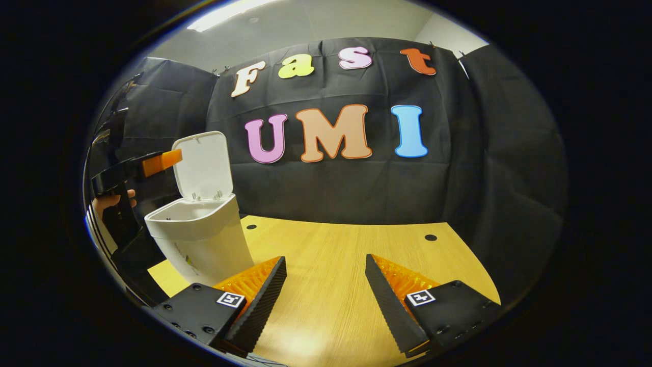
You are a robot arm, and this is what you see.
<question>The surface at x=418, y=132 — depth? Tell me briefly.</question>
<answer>The depth at the surface at x=418, y=132 is 61.9 centimetres.</answer>
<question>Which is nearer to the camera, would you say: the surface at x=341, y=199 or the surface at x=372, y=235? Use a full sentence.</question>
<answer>From the camera's viewpoint, the closer of the surface at x=341, y=199 and the surface at x=372, y=235 is the surface at x=372, y=235.</answer>
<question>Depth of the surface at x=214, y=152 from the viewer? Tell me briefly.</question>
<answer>The depth at the surface at x=214, y=152 is 33.2 centimetres.</answer>
